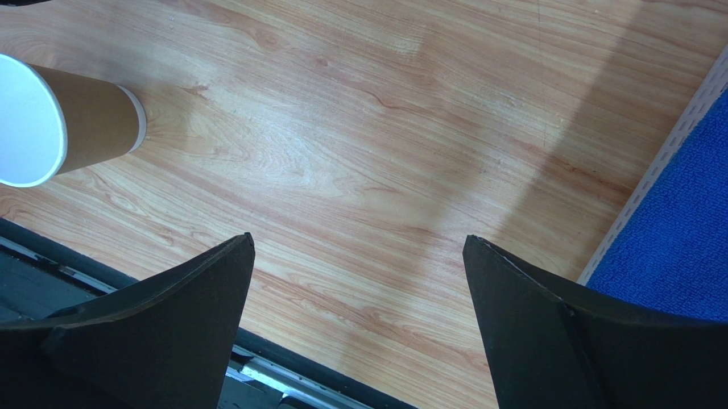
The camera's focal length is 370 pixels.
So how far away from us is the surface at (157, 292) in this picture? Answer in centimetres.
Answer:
8.8 cm
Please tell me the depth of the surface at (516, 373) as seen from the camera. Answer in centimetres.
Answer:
10.1 cm
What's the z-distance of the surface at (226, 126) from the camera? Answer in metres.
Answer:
0.314 m
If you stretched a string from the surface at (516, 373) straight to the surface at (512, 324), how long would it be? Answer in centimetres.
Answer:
1.3 cm
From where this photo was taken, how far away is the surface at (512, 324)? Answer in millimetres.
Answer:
103 mm
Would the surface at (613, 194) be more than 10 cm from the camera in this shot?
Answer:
Yes
